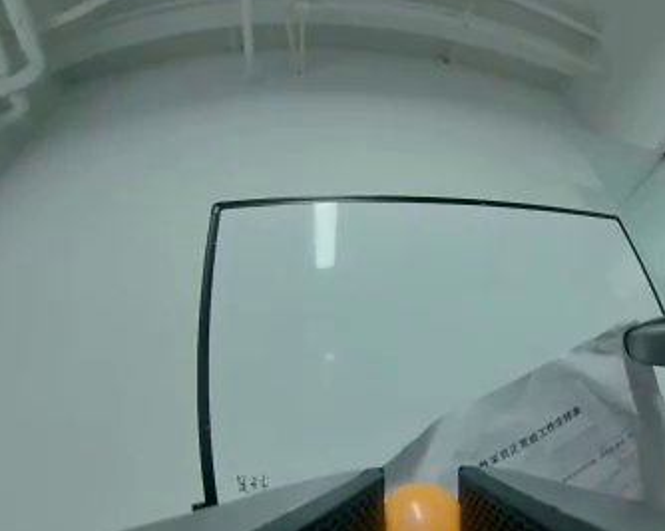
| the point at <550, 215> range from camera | 71.1 centimetres |
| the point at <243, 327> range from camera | 53.6 centimetres |
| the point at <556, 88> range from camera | 206.3 centimetres |
